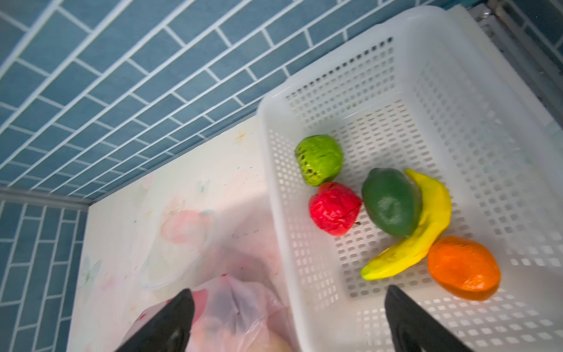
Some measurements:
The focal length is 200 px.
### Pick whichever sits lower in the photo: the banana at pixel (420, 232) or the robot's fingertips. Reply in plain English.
The robot's fingertips are lower in the photo.

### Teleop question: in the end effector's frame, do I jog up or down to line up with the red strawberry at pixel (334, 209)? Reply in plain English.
In the tool frame, pointing straight at the red strawberry at pixel (334, 209) requires the gripper to move down.

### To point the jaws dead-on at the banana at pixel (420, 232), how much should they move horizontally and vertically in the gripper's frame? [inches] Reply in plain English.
In the gripper frame, pointing the fingers straight at the banana at pixel (420, 232) calls for a shift of 6.7 in right and 3.0 in down.

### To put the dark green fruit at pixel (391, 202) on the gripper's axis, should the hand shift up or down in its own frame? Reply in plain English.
For pointing at the dark green fruit at pixel (391, 202), the required vertical shift in gripper coordinates is down.

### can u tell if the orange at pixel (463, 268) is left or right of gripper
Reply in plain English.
Relative to the gripper, the orange at pixel (463, 268) is on the right.

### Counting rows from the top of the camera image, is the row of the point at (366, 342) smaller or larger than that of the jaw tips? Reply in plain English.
The row number is larger for the point at (366, 342).

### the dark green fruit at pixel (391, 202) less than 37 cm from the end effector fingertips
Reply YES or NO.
YES

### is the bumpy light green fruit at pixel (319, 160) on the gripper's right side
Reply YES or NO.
YES

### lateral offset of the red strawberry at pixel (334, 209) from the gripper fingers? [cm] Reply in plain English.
The sideways correction needed to align the end effector with the red strawberry at pixel (334, 209) is 6.7 cm right.

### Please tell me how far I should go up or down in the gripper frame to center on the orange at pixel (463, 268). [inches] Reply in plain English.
The up/down move of the end effector in its own frame that lines it up with the orange at pixel (463, 268) is 3.2 in down.

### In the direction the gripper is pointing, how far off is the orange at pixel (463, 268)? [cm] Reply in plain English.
Along the gripper's pointing direction, the orange at pixel (463, 268) lies ahead of the fingertips by 8.7 cm.

